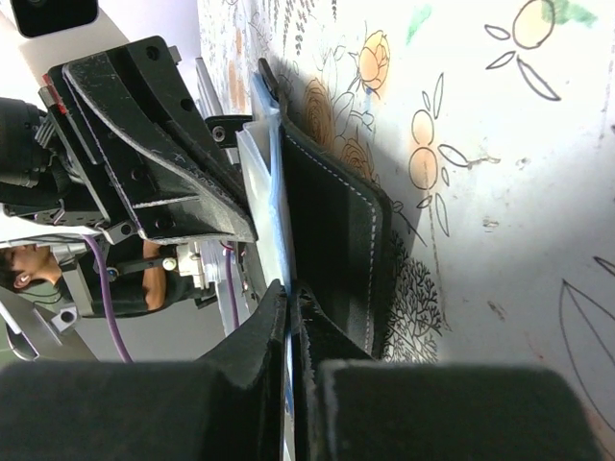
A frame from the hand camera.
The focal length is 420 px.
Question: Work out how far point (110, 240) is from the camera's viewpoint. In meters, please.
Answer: It's about 0.23 m away.

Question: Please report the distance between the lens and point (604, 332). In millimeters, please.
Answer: The camera is 66 mm from point (604, 332).

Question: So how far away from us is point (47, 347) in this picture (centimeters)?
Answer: The depth is 75 cm.

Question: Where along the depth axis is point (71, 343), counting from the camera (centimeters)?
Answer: About 91 cm.

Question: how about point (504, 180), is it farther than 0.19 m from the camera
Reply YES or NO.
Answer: NO

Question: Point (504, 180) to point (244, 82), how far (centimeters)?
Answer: Roughly 27 cm.

